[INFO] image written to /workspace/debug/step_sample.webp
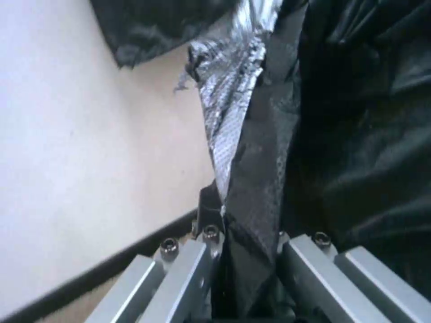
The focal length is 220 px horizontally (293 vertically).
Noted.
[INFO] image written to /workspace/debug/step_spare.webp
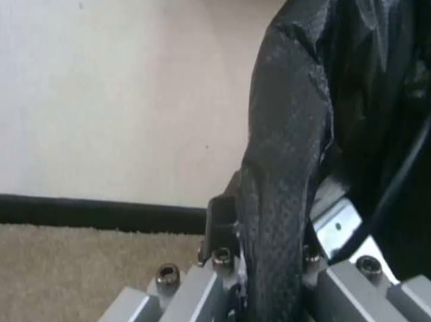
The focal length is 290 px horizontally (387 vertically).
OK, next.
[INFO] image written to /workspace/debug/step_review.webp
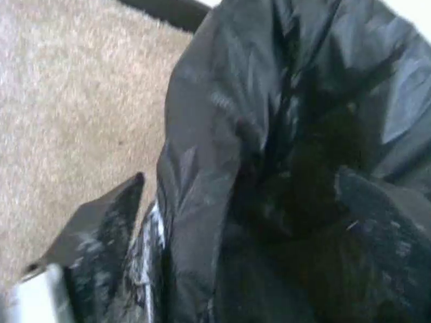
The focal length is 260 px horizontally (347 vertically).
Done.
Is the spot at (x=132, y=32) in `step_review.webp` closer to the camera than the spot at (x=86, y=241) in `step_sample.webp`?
Yes.
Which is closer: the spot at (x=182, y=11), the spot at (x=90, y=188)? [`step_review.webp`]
spot at (x=90, y=188)
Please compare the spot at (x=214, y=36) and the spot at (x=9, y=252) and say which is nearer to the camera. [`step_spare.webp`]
spot at (x=214, y=36)
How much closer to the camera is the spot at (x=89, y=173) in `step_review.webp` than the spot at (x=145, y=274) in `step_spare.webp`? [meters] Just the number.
0.182
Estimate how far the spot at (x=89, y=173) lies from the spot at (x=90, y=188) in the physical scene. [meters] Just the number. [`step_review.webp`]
0.017
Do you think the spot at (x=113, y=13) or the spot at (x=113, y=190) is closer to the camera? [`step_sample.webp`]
spot at (x=113, y=13)
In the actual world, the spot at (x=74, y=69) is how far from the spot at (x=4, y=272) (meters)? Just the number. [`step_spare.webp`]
0.301
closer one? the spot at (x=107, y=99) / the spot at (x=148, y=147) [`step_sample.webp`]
spot at (x=107, y=99)
